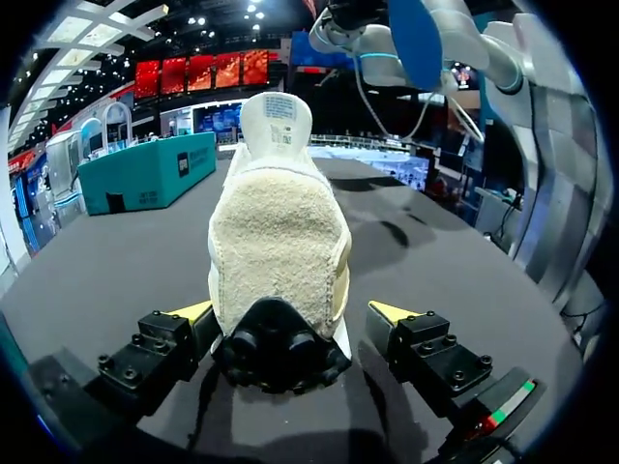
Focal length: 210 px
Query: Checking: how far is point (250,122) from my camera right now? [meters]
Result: 0.16
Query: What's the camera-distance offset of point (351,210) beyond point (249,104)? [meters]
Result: 0.19
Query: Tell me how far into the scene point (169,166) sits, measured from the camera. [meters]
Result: 0.34
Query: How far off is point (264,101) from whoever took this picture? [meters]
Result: 0.15
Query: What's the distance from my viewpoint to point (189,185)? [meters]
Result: 0.44
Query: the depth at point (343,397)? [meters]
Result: 0.09
